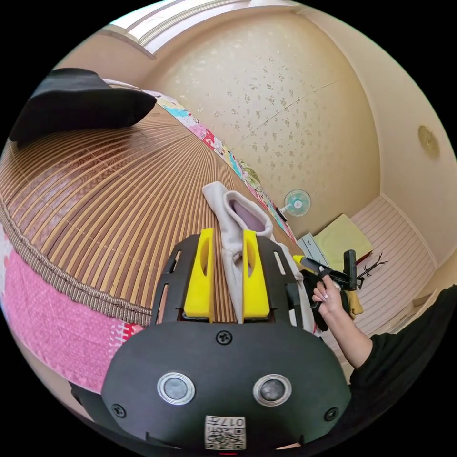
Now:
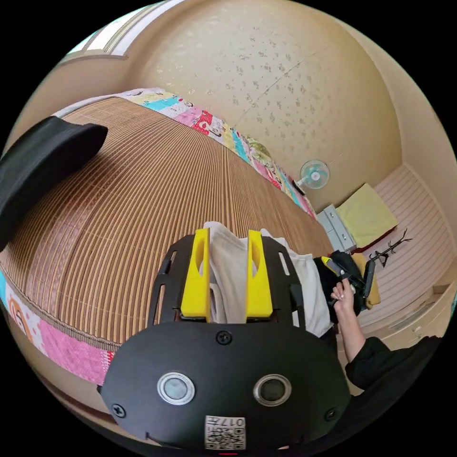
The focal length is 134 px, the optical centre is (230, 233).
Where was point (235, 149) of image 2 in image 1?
[234, 169]
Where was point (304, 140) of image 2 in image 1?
[291, 171]
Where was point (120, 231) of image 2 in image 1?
[157, 191]
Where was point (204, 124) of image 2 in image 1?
[209, 140]
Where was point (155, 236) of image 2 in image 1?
[189, 208]
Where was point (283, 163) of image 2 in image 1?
[269, 191]
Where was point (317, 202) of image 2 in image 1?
[296, 230]
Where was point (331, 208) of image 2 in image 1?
[308, 236]
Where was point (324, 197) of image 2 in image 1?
[303, 225]
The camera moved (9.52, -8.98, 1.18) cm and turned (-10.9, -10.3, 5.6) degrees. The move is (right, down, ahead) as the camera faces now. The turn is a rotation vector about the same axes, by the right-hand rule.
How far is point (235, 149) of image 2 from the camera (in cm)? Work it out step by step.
Match in image 1: (234, 169)
Lens distortion: too large to triangulate
Depth ≈ 81.8 cm
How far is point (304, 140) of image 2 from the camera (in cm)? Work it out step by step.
Match in image 1: (291, 171)
Lens distortion: too large to triangulate
Depth ≈ 125.5 cm
